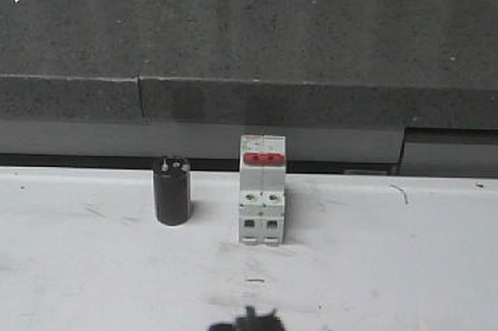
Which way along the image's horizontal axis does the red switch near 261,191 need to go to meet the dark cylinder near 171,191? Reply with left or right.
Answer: Left.
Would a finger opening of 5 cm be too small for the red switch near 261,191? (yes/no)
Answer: No.
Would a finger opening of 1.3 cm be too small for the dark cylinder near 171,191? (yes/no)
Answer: Yes.
